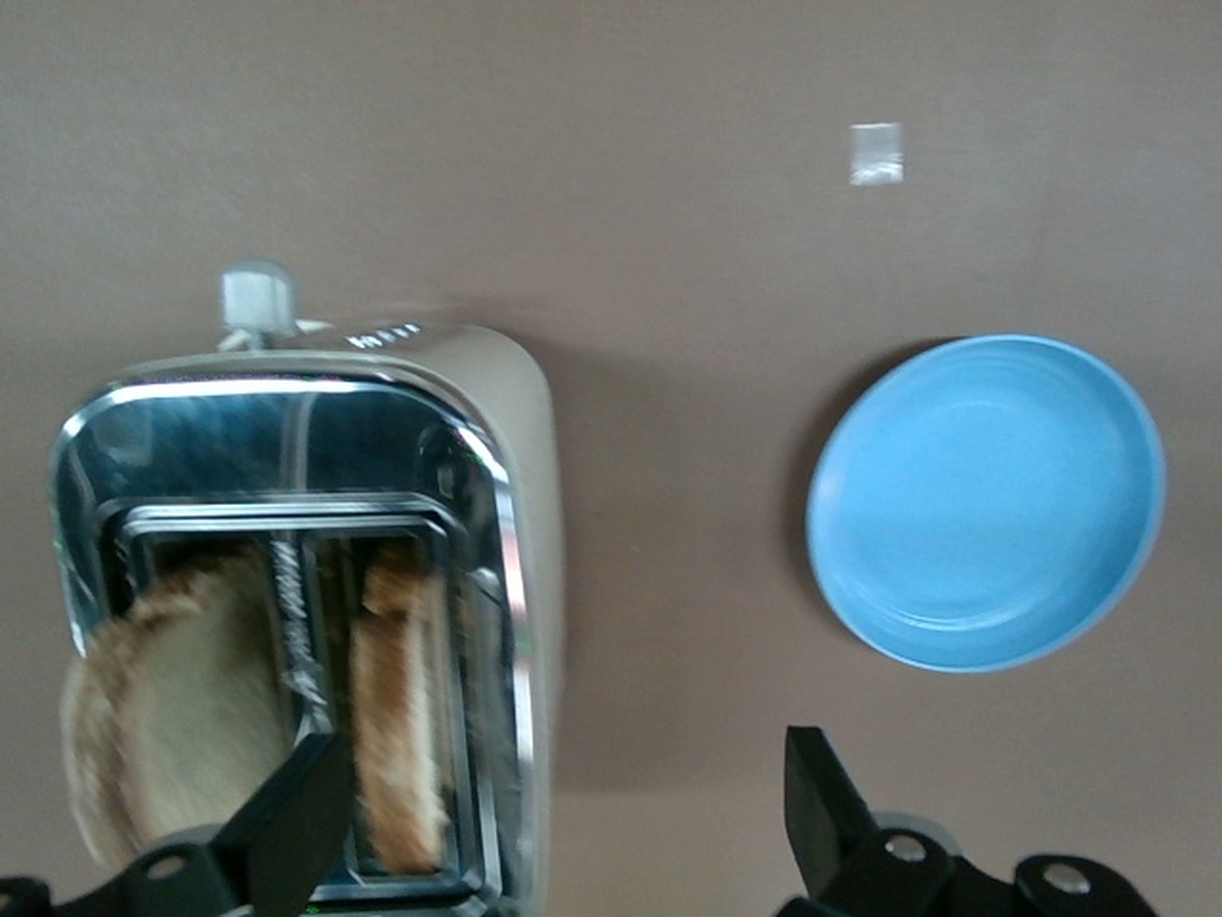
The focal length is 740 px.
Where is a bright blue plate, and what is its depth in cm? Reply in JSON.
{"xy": [986, 505], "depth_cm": 42.5}
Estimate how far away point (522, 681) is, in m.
0.258
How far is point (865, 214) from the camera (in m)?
0.388
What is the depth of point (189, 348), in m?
0.393
